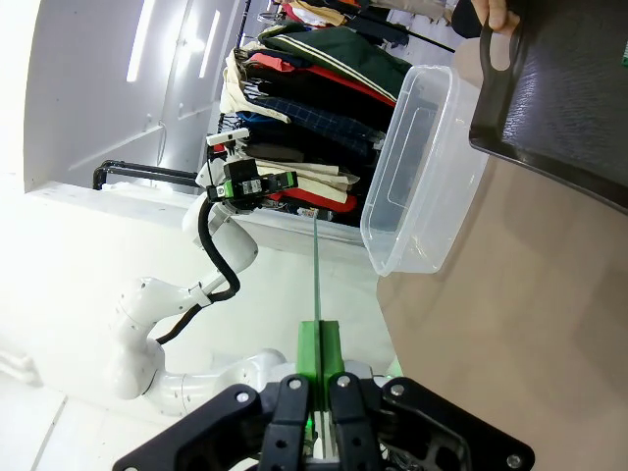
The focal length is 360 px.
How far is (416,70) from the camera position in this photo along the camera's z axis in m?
0.521

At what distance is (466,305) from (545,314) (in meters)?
0.153

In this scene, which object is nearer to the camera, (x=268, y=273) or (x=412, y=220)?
(x=412, y=220)

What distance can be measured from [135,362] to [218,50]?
220.83 inches

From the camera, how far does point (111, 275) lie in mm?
1827

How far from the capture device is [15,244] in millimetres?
1722

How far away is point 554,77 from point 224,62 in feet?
20.804

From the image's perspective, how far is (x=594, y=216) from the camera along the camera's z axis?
0.860 feet

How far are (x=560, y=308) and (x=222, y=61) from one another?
20.745ft

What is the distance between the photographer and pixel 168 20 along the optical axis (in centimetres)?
288.1

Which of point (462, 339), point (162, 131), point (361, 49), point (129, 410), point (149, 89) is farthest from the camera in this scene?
point (162, 131)

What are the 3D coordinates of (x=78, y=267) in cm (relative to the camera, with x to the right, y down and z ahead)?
(-141.6, 13.7, 180.2)

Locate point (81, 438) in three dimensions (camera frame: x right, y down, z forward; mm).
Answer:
(-1913, 1591, 2149)

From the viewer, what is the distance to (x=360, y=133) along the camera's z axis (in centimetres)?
163.0

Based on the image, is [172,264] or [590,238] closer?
[590,238]

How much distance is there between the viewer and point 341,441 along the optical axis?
89 mm

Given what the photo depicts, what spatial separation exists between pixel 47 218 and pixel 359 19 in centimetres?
306.2

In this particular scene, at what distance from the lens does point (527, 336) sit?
0.325m

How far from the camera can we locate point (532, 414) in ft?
0.926

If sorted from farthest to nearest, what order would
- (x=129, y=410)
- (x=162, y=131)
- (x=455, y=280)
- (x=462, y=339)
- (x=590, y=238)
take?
(x=162, y=131) → (x=129, y=410) → (x=455, y=280) → (x=462, y=339) → (x=590, y=238)

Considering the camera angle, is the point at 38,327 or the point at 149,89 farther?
the point at 149,89

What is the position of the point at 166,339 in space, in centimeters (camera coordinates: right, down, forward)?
(-38.4, 24.4, 84.3)

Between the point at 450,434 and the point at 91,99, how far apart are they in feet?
9.211
